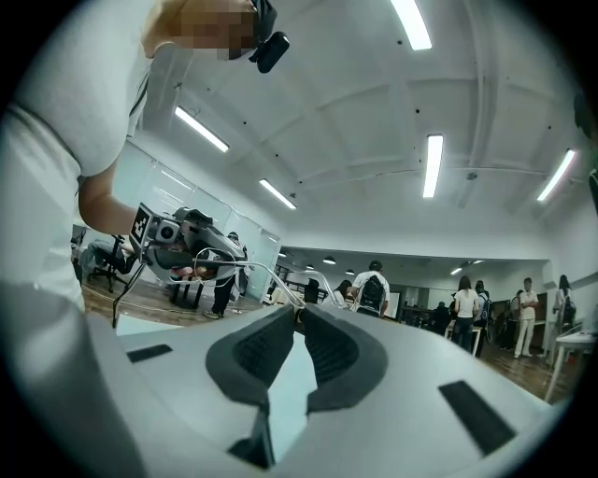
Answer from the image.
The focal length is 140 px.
**Question:** What depth would a depth sensor at the camera report for point [354, 249] (m)?
**Answer:** 3.59 m

**Question:** Relative to the camera, is point [247, 184] farther off than point [183, 302]?
**Answer:** yes

**Question:** Assess if point [196, 161] is at a larger distance from the camera than point [385, 133].
**Answer:** yes

**Question:** How far is point [235, 131] from where the picture was taken (m)?
**Answer:** 2.80 m

